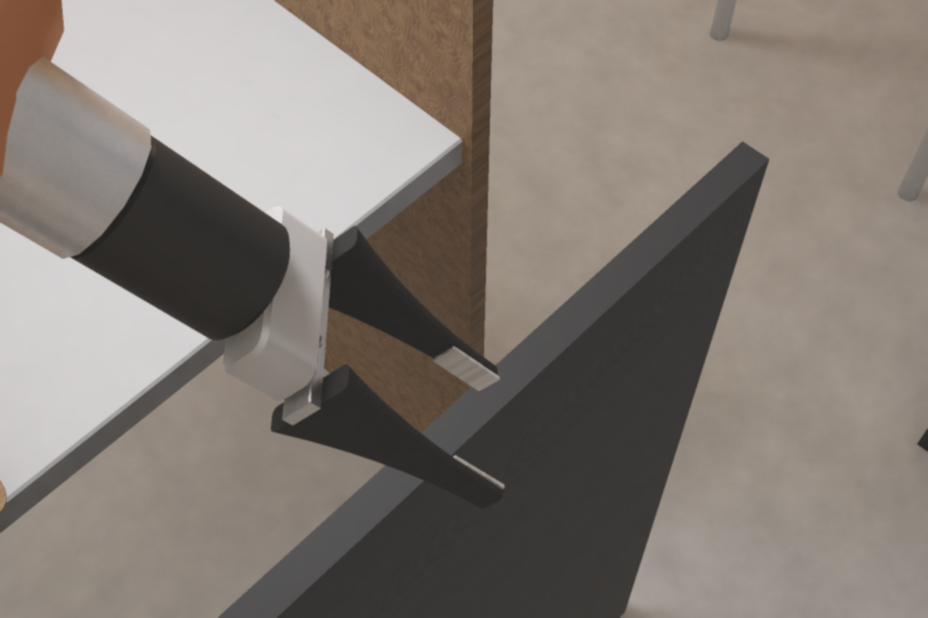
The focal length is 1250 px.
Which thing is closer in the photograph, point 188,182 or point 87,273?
point 188,182

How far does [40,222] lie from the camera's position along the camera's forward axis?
404 mm

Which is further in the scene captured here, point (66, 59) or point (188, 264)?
point (66, 59)

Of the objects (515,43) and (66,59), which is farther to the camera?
(515,43)

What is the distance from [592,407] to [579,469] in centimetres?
8.7

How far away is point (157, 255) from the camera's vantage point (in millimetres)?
421

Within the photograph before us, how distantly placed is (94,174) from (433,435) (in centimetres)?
28.1

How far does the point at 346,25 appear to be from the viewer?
3.170 feet

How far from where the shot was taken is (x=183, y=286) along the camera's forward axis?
43.1 centimetres

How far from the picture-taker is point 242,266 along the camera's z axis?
0.437 meters

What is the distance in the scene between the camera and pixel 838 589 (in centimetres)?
141.4

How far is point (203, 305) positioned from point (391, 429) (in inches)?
3.41

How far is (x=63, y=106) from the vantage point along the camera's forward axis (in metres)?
0.396

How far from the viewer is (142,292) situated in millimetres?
434

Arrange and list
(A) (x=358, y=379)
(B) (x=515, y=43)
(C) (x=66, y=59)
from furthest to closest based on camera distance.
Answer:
(B) (x=515, y=43)
(C) (x=66, y=59)
(A) (x=358, y=379)

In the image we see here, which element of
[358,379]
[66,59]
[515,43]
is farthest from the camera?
[515,43]

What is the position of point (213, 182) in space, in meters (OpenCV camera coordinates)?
(-0.088, -0.044, 0.439)

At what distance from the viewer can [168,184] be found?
42.0 cm

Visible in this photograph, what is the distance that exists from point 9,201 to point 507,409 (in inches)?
12.64

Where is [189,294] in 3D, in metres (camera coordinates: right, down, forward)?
(-0.095, -0.005, 0.434)

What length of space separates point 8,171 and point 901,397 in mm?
1356

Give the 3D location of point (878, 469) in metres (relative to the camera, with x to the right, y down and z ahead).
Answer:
(0.496, 0.193, 1.495)

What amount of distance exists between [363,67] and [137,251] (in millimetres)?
596
